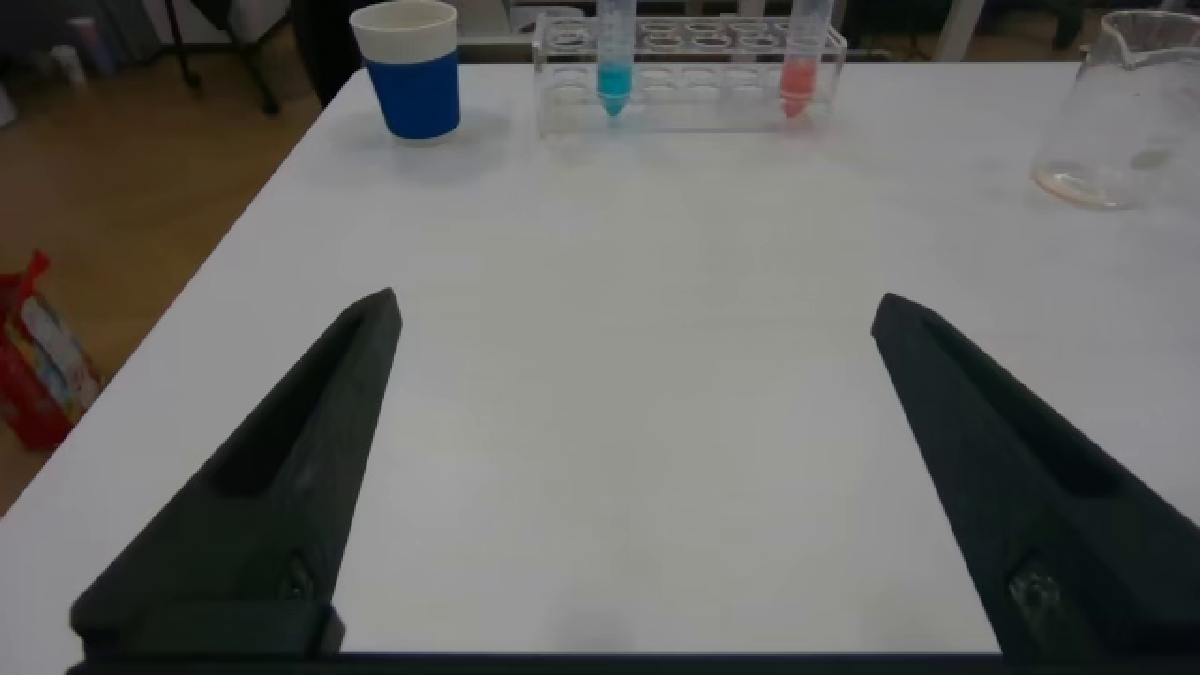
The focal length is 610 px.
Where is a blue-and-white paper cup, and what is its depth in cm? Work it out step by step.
Position in the image: (422, 92)
Opposite edges: (370, 72), (456, 68)
Size in pixels = √((456 − 370)² + (72 − 68)²) = 86 px
True size ≈ 6.3 cm
Depth = focal length × true size ÷ size in pixels = 610 × 6.3 ÷ 86 = 44.7 cm
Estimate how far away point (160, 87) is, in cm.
247.1
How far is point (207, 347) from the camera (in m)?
0.32
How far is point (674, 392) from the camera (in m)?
0.30
